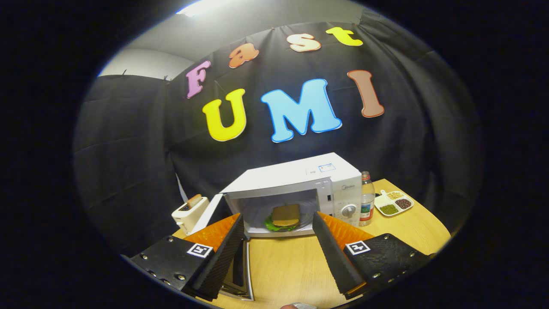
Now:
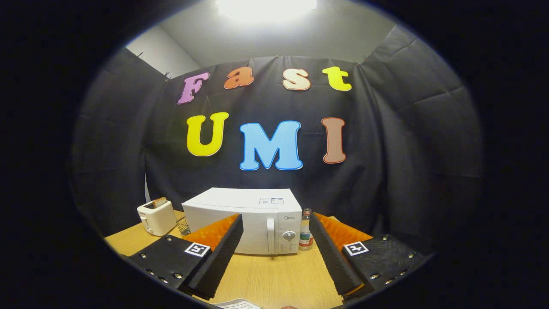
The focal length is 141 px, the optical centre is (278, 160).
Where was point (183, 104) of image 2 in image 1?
[193, 97]
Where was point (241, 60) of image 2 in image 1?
[237, 40]
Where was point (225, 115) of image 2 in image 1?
[241, 91]
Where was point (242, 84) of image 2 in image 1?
[248, 59]
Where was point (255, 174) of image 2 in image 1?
[291, 144]
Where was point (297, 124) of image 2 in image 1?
[323, 81]
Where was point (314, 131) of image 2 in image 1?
[343, 86]
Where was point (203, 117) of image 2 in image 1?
[218, 101]
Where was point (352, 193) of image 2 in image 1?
[399, 151]
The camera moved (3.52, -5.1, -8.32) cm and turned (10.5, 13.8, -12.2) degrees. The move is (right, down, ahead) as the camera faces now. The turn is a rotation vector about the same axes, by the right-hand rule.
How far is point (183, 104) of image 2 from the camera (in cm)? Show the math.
Same point in image 1: (193, 97)
Lens distortion: too large to triangulate
Depth by eye ≈ 79.3 cm
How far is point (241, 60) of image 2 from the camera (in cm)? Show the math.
Same point in image 1: (237, 40)
Lens distortion: too large to triangulate
Depth by eye ≈ 81.2 cm
